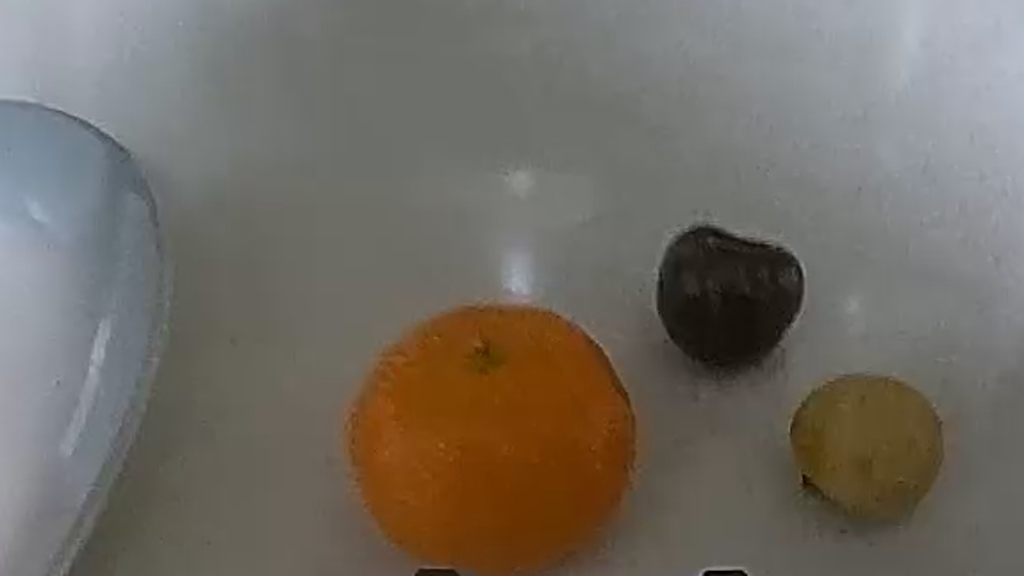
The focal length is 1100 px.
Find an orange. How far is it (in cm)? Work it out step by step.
Location: (486, 430)
Opposite edges: (365, 504), (618, 378)
Span in the image = sqrt((618 - 365)^2 + (504 - 378)^2) = 283 px
True span ≈ 4.6 cm
Distance = focal length * true span / span in the image = 1100 * 4.6 / 283 = 17.9 cm
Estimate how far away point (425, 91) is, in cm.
28.5
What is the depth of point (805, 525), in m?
0.195
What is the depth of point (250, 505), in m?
0.200
